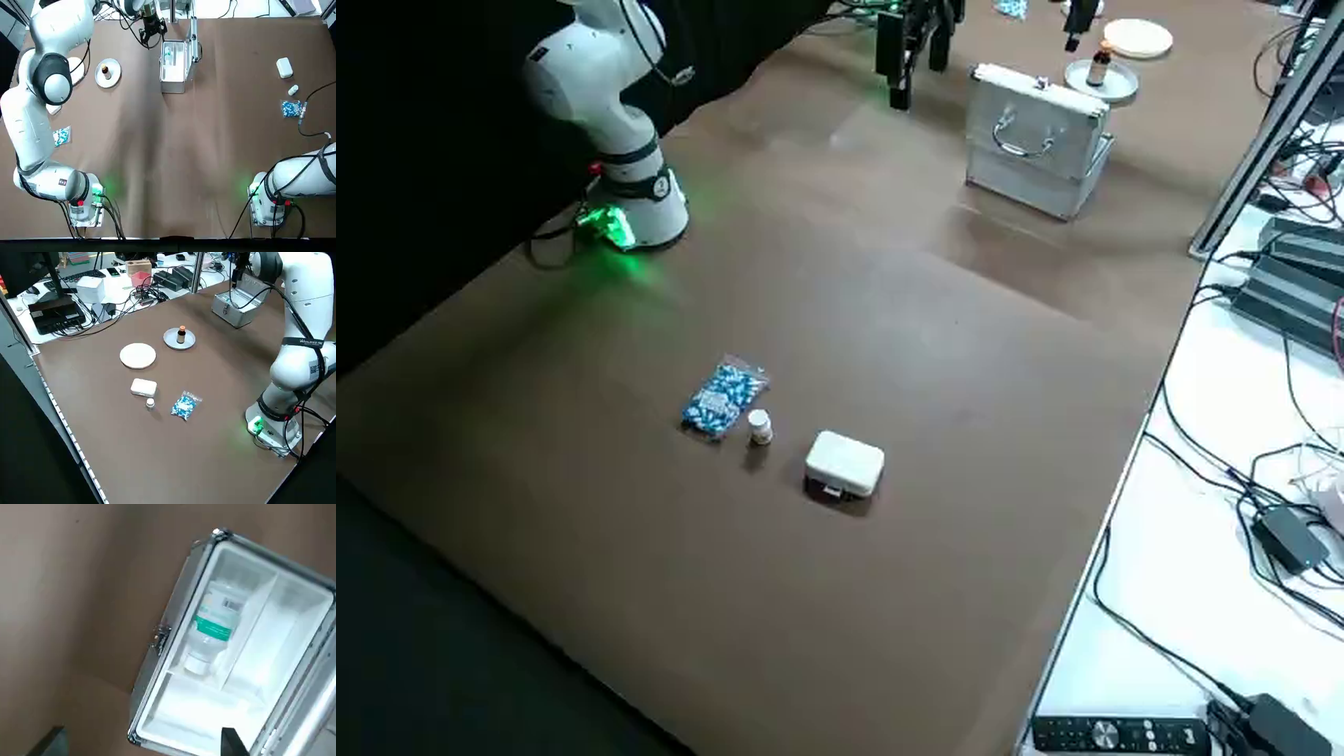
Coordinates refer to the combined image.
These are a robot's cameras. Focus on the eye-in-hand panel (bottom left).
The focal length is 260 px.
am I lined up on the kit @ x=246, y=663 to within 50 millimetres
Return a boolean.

False

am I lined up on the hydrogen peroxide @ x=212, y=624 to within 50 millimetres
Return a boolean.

False

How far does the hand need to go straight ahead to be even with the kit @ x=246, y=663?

174 millimetres

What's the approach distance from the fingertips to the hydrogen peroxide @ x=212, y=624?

119 millimetres

